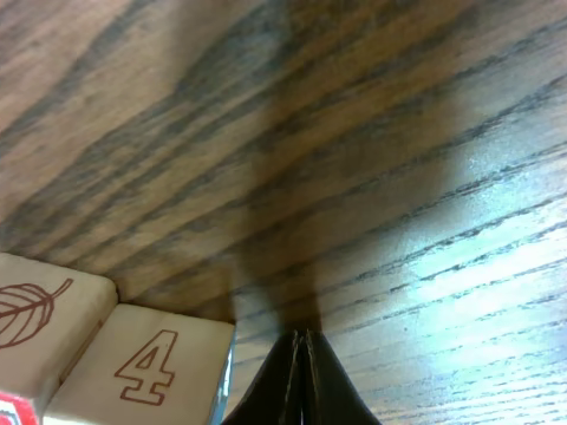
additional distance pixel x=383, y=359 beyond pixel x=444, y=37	0.041 m.
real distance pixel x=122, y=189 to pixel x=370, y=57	0.055 m.
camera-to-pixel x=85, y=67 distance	0.067 m.
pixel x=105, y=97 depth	0.070 m.
